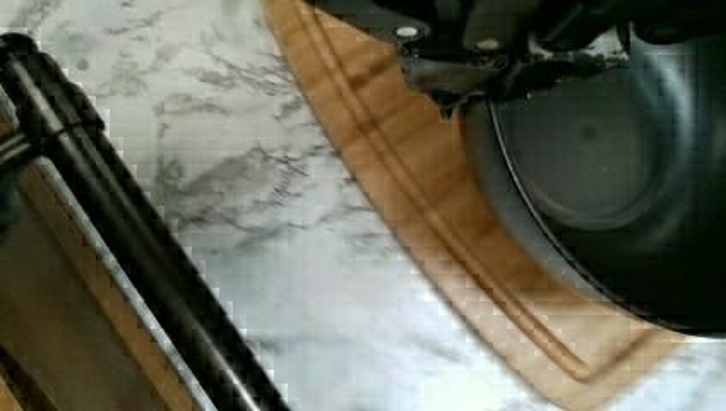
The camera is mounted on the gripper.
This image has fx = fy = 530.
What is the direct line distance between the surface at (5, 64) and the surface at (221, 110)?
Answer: Roughly 0.105 metres
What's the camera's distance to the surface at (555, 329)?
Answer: Roughly 0.270 metres
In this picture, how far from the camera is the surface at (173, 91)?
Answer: Roughly 0.291 metres
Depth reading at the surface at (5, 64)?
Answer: Roughly 0.203 metres
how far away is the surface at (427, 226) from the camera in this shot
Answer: Roughly 0.272 metres
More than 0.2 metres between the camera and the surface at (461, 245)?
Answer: Yes
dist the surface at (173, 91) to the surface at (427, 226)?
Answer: Roughly 0.157 metres
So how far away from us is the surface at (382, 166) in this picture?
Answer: Roughly 0.273 metres
